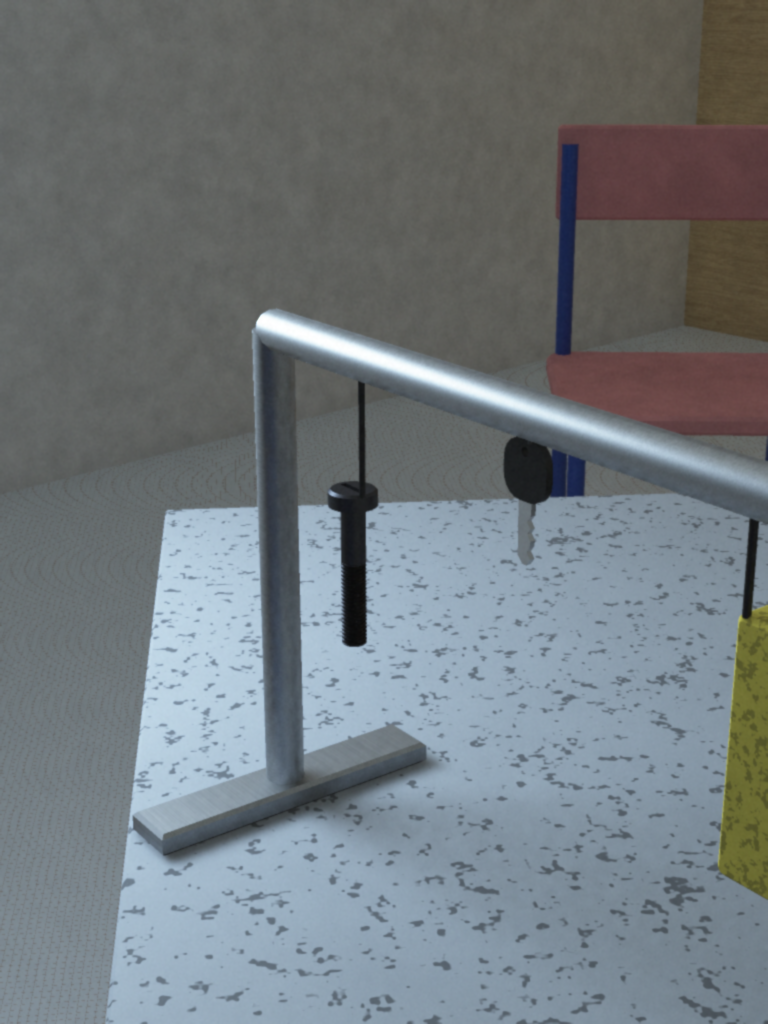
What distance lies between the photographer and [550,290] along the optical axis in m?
4.565

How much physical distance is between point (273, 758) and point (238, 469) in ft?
9.429

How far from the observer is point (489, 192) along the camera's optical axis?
4.296 meters

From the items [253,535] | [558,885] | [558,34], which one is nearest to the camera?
[558,885]

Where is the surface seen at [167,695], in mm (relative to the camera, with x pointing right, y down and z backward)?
(-127, 107, -926)

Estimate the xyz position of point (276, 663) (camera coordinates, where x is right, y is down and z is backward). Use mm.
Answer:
(-53, 75, -780)

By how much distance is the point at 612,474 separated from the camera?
3.606m

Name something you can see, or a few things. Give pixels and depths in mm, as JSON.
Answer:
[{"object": "key", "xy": [527, 486], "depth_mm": 607}]

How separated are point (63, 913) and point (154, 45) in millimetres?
2148

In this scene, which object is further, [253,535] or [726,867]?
[253,535]

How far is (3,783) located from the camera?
2273 mm

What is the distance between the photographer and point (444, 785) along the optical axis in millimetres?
825

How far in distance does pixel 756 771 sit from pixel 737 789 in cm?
1.3

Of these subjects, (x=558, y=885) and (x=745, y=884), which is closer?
(x=745, y=884)

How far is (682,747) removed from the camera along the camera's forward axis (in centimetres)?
86.3

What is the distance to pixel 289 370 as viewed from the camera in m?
0.733

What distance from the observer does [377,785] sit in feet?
2.707

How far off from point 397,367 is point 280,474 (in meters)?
0.122
